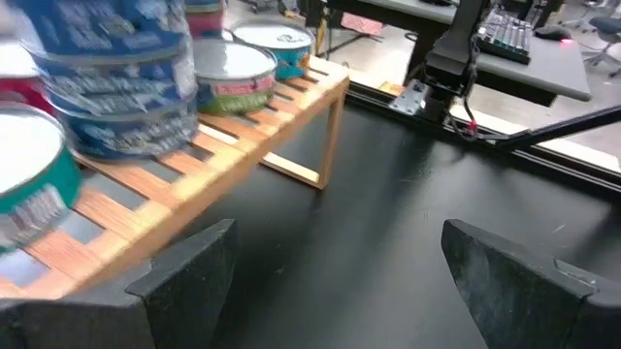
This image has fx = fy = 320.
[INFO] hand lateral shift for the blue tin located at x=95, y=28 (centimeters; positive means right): -11.1
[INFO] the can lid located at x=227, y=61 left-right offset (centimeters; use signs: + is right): -8.1
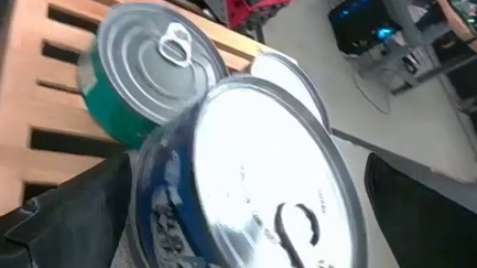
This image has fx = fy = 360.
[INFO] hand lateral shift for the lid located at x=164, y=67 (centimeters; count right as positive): -4.3
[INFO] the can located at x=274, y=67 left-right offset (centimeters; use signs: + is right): 2.8
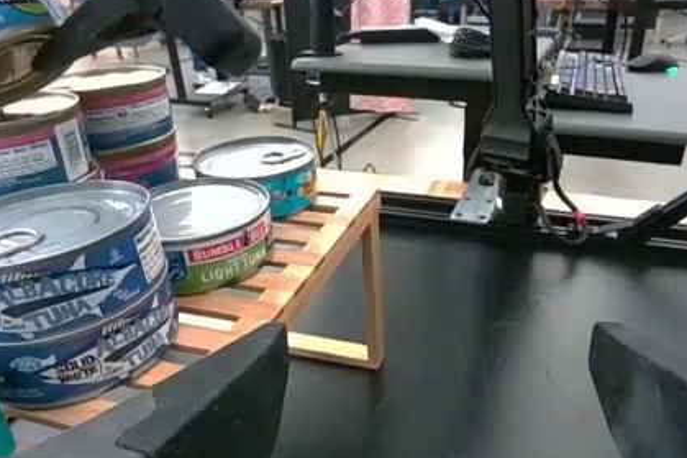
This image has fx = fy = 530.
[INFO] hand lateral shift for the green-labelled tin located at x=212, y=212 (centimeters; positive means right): -11.1
